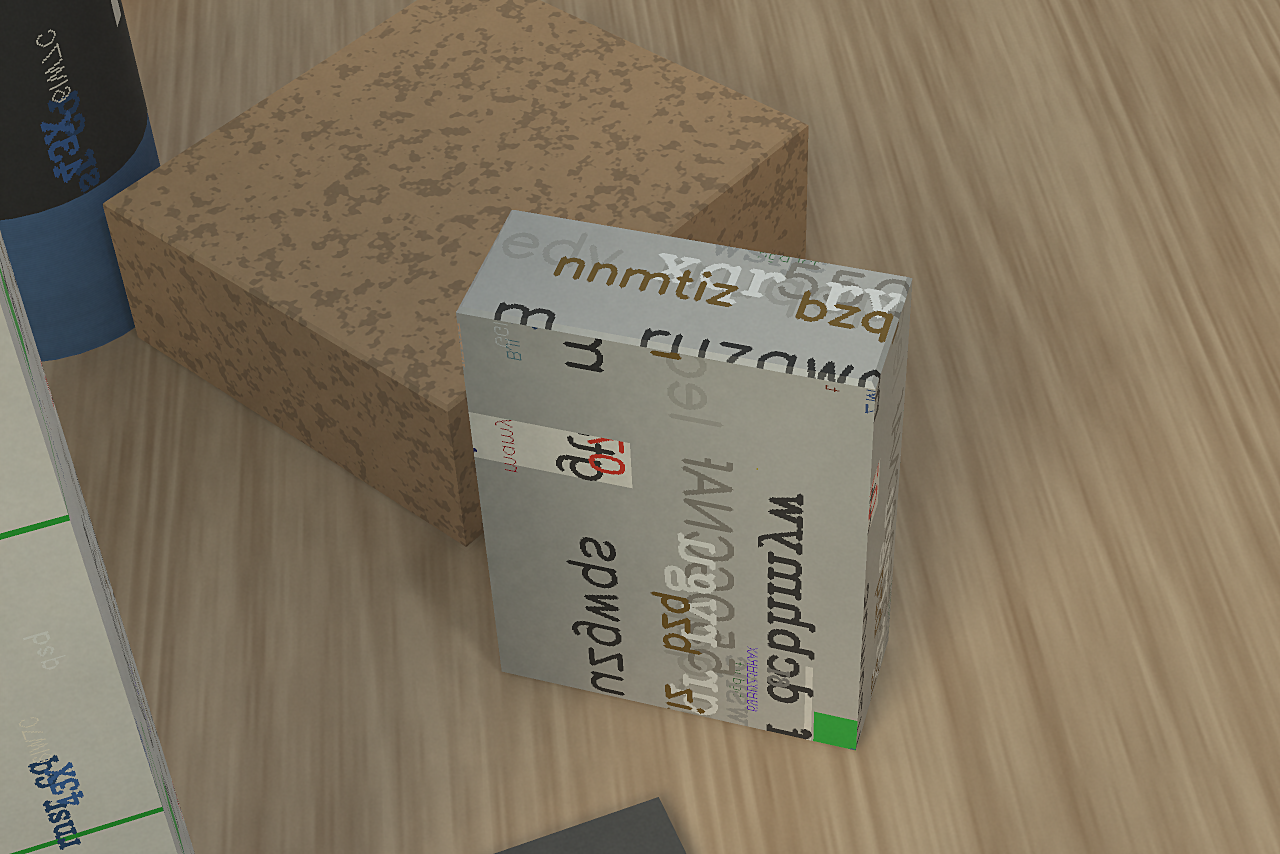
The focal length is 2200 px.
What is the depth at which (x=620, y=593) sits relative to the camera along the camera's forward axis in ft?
1.276

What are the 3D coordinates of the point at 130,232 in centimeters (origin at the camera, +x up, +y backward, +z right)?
(4.1, -45.9, -10.6)

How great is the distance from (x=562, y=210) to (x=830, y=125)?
10.6cm

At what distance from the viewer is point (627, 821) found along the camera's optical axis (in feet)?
1.276

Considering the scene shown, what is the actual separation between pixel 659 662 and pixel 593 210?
0.102m

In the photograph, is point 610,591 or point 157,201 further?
point 157,201

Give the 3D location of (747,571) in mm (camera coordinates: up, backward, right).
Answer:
(-25, -374, 18)

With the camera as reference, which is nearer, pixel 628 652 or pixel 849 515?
pixel 849 515

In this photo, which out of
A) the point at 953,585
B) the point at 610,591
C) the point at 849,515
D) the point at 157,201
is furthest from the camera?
the point at 157,201

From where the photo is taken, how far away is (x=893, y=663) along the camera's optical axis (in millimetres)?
415

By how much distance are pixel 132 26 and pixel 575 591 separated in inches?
10.07

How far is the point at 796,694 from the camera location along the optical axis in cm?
39.4

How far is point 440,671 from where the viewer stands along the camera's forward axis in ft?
1.370

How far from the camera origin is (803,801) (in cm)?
39.3

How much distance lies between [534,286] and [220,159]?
13.9cm

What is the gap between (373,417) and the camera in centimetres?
43.3

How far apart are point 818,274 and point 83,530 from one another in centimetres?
13.3

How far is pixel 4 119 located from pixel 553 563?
14.9 centimetres

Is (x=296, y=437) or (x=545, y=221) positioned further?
(x=296, y=437)

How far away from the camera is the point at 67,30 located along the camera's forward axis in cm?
43.7

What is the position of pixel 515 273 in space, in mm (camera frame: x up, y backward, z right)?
(25, -357, -20)

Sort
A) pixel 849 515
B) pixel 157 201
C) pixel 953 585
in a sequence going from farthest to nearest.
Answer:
pixel 157 201 > pixel 953 585 > pixel 849 515

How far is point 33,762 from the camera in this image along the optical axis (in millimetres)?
260
